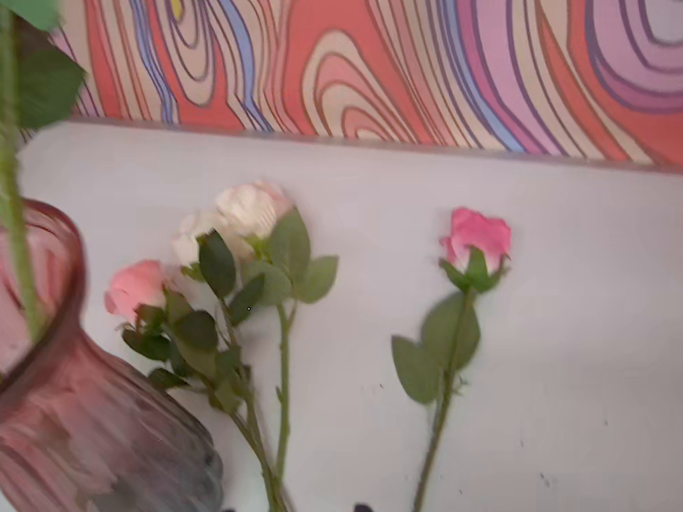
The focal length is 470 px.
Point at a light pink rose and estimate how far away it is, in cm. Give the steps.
Position in the image: (477, 230)
Edge pixels: (450, 235), (508, 253)
Span in the image = sqrt((508 - 450)^2 + (253 - 235)^2) = 61 px
Physical span: about 4.5 cm
Distance from the camera = focal length * physical span / span in the image = 470 * 4.5 / 61 = 34.7 cm
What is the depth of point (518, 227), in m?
0.418
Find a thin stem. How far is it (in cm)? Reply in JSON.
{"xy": [255, 445], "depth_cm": 32.6}
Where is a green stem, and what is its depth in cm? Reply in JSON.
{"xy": [468, 300], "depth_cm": 36.1}
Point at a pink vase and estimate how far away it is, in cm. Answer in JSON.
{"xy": [103, 462], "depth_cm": 20.4}
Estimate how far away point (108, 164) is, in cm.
57.2
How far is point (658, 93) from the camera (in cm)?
42.9
